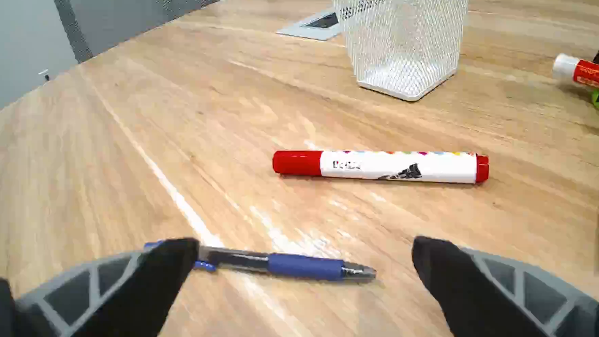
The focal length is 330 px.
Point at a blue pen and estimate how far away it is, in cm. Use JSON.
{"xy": [211, 259], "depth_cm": 18.2}
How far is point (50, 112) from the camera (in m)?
0.49
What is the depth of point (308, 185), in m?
0.22
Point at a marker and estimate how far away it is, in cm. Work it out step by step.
Location: (438, 167)
Opposite edges: (272, 160), (488, 168)
Size in the image = sqrt((488 - 272)**2 + (168 - 160)**2) = 216 px
True size ~ 13.4 cm
Distance = focal length * true size / size in the image = 330 * 13.4 / 216 = 20.5 cm
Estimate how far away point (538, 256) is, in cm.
14.7
